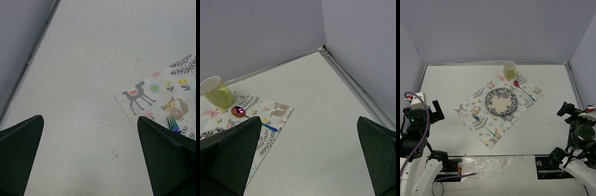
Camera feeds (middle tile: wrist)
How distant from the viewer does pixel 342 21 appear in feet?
1.80

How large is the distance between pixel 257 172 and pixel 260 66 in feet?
1.60

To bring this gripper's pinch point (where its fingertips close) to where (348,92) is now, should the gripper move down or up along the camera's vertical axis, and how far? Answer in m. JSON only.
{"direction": "up", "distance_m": 0.040}

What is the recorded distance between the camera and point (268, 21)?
2.116ft

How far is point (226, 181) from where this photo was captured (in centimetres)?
9.2

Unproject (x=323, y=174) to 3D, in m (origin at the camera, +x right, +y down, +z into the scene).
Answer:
(0.064, 0.194, 0.402)

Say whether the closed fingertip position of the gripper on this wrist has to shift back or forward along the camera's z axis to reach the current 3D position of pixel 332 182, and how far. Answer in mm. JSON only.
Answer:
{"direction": "forward", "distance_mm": 238}

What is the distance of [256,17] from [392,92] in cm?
54.8

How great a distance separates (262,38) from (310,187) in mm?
583

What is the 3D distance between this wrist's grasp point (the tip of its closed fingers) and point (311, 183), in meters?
0.31

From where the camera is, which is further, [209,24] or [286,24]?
[286,24]

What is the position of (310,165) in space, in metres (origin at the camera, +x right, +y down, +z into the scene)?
(0.033, 0.178, 0.425)

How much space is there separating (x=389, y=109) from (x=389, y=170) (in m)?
0.46

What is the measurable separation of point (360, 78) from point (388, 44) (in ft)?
0.71

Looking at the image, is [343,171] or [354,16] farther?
[354,16]

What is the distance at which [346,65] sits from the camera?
2.168 ft

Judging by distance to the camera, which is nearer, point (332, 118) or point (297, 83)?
point (332, 118)

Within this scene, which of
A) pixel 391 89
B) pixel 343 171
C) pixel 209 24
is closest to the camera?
pixel 343 171

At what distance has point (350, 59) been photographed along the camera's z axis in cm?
60.3

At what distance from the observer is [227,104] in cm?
63.0

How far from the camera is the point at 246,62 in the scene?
0.74 metres

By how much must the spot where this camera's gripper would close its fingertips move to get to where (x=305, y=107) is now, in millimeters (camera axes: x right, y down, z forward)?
(16, 13, 407)

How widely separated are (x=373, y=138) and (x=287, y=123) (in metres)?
0.43

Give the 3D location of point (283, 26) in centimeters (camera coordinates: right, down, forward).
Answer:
(-6.0, -29.9, 67.7)

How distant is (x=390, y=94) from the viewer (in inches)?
17.72

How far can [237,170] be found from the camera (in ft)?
0.34

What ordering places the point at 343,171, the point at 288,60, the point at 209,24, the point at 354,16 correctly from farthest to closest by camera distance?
the point at 288,60 → the point at 209,24 → the point at 354,16 → the point at 343,171
